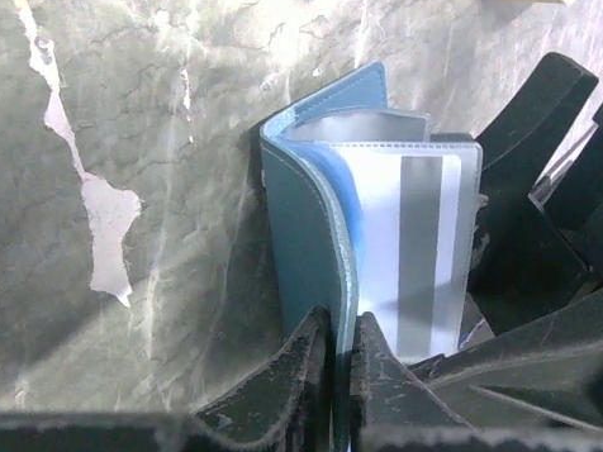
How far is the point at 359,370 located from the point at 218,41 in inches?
4.31

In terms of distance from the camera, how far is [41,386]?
0.149 m

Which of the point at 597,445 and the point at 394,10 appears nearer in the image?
the point at 597,445

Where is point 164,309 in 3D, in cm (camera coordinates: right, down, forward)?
(-4.2, 2.6, 17.3)

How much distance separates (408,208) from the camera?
0.171m

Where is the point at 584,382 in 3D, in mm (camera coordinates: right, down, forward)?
(86, 48, 154)

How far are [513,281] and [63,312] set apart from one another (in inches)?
6.01

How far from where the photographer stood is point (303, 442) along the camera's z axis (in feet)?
0.234

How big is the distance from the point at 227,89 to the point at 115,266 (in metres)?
0.062

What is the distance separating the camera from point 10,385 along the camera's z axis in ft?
0.468

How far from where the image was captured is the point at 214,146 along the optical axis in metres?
0.173

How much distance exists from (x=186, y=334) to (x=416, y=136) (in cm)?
10.3

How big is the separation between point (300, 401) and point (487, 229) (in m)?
0.141

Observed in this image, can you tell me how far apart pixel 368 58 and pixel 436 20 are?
0.058m

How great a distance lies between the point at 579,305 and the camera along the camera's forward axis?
0.456 ft

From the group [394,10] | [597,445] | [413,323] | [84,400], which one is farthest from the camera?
[394,10]

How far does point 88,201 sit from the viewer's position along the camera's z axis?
0.481 feet

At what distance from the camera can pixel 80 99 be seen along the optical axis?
0.139 metres

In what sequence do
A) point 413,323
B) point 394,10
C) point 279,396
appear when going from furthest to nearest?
point 394,10 → point 413,323 → point 279,396

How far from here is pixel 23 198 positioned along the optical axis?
0.134 metres

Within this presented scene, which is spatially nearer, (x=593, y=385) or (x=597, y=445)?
(x=597, y=445)

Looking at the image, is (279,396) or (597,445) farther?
(279,396)

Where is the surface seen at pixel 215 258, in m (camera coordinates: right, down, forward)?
(-0.027, 0.011, 0.185)
